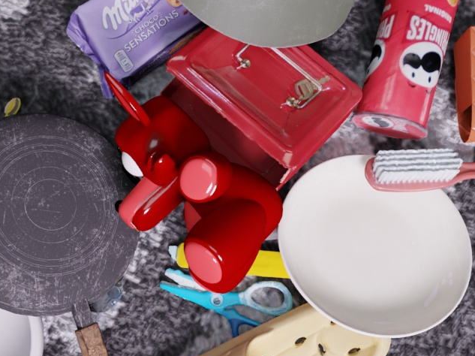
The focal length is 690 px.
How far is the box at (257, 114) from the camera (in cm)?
67.7
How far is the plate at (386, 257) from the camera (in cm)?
65.4
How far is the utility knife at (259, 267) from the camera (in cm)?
69.3
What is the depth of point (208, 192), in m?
0.567
